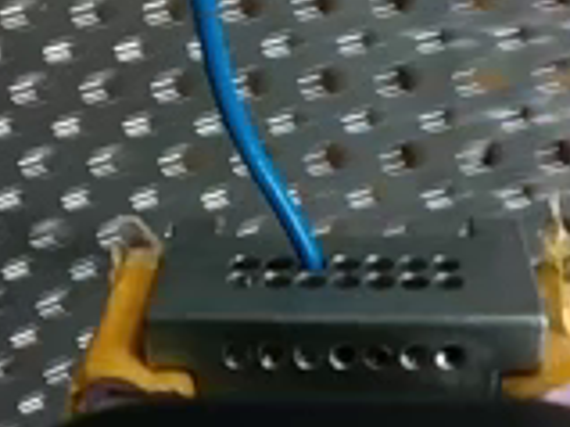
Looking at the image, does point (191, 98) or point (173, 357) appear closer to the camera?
point (173, 357)

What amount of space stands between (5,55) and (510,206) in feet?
0.476

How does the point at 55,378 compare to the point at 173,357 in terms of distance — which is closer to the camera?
the point at 173,357

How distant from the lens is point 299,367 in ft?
0.384

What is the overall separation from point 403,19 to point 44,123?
0.341 feet

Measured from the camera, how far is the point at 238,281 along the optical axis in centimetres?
12.1

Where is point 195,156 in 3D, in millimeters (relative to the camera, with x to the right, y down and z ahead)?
(-25, -16, 300)

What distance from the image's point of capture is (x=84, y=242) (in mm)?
309

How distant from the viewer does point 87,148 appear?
1.000ft

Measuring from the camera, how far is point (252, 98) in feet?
0.957

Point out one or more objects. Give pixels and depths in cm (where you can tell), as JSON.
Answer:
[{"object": "blue cable", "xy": [220, 87]}, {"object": "dark connector block", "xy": [335, 339], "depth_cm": 11.4}]

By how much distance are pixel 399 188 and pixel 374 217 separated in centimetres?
1.1

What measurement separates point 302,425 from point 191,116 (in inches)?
8.48

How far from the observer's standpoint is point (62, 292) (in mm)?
316

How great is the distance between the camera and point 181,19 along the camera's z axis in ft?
0.965

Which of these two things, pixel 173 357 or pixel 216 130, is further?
pixel 216 130

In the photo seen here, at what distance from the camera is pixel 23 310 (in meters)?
0.320

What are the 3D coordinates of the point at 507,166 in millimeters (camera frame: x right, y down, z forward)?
(59, -12, 283)
